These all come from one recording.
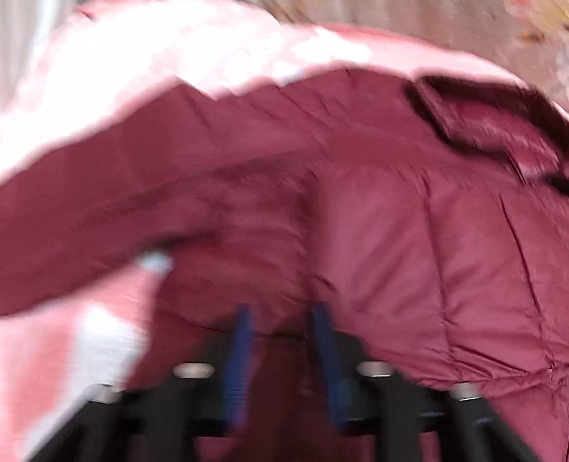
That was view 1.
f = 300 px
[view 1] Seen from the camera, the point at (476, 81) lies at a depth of 23.2 cm.
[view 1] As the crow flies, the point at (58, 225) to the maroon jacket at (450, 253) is 23.1 cm.
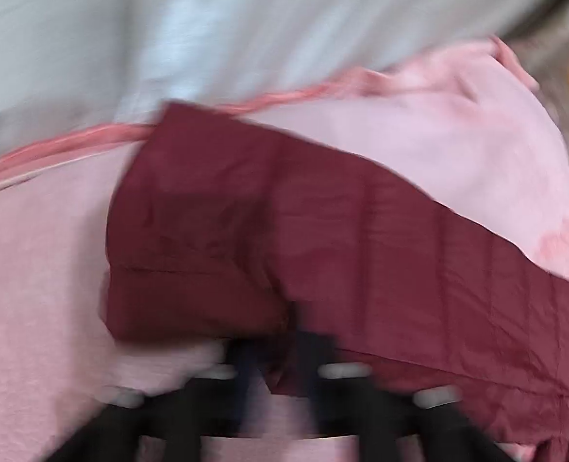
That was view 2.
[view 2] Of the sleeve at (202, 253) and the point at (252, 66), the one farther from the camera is the point at (252, 66).
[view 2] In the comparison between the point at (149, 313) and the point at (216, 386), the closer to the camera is the point at (216, 386).
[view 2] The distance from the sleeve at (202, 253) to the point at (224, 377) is 5.4 cm.
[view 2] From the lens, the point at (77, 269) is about 11.1 cm away.
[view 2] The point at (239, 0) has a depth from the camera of 13.2 cm.
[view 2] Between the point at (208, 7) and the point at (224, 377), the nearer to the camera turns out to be the point at (224, 377).
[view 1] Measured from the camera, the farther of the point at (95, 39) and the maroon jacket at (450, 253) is the point at (95, 39).
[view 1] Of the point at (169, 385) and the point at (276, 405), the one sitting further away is the point at (276, 405).
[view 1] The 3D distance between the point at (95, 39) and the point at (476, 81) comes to 45.4 cm.
